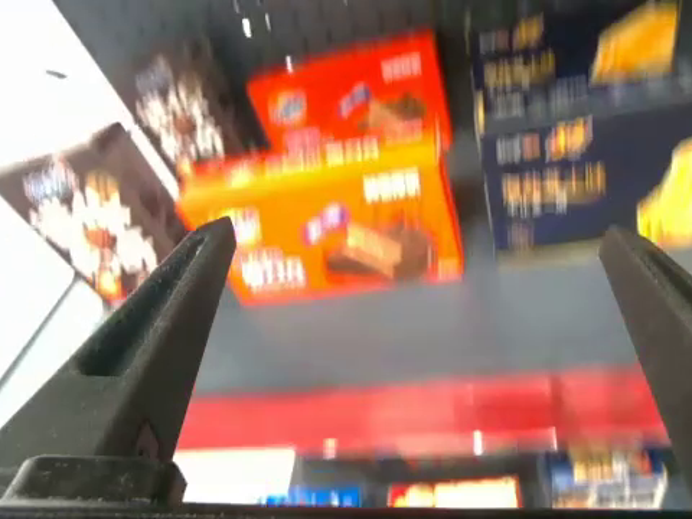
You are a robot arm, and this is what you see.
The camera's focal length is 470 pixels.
Can you tell me which is farther away, the orange box @ (x=338, y=229) or the spot at (x=502, y=369)?
(A) the spot at (x=502, y=369)
(B) the orange box @ (x=338, y=229)
-> (B) the orange box @ (x=338, y=229)
Could you estimate how far the red strip @ (x=498, y=411) is from the camera?
(A) 14 cm
(B) 49 cm
(C) 8 cm
(D) 26 cm
-> (D) 26 cm
Q: distance between the orange box @ (x=338, y=229) and the spot at (x=447, y=54)?
(A) 34 cm
(B) 11 cm
(C) 23 cm
(D) 16 cm
-> (C) 23 cm
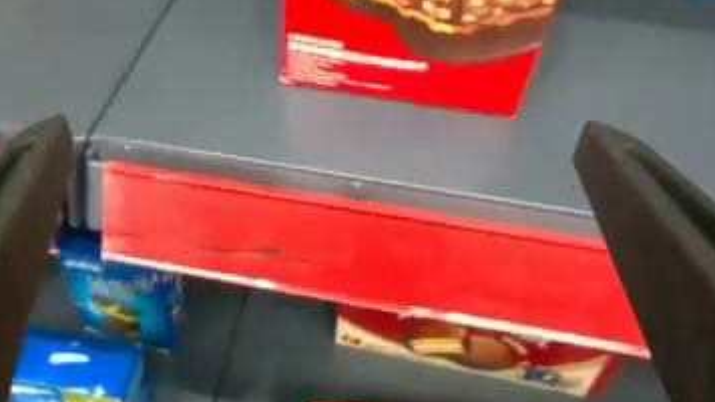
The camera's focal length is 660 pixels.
Can you tell me which is farther away, the spot at (x=651, y=39) or the spot at (x=458, y=169)?
(A) the spot at (x=651, y=39)
(B) the spot at (x=458, y=169)
-> (A) the spot at (x=651, y=39)
Could you estimate how far the spot at (x=179, y=41) is from the camera?
(A) 4 cm
(B) 32 cm
(C) 8 cm
(D) 16 cm
-> (B) 32 cm
Q: distance between the spot at (x=466, y=35) and the spot at (x=328, y=384)?
(A) 50 cm
(B) 227 cm
(C) 137 cm
(D) 82 cm
-> (A) 50 cm
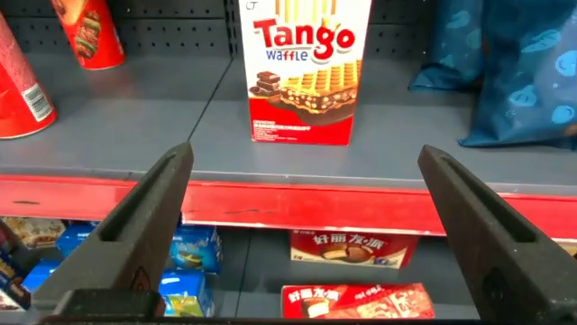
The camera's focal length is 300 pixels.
Can you tell me which is farther away, the wafer box @ (x=305, y=72) or the spot at (x=440, y=107)?
(A) the spot at (x=440, y=107)
(B) the wafer box @ (x=305, y=72)
-> (A) the spot at (x=440, y=107)
Could you estimate how far the spot at (x=189, y=29) is from the camera?
(A) 50 cm
(B) 16 cm
(C) 86 cm
(D) 28 cm
-> (A) 50 cm
Q: distance between the spot at (x=480, y=125) and the spot at (x=189, y=29)?
(A) 77 cm
(B) 45 cm
(C) 16 cm
(D) 27 cm
-> (B) 45 cm
